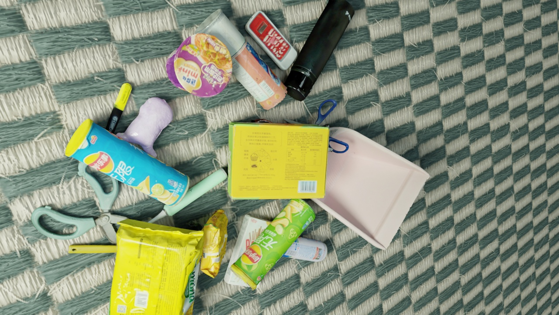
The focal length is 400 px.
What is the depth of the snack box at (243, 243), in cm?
91.9
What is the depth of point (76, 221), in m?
0.71
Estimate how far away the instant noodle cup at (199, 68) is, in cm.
75.5
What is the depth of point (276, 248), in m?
0.85
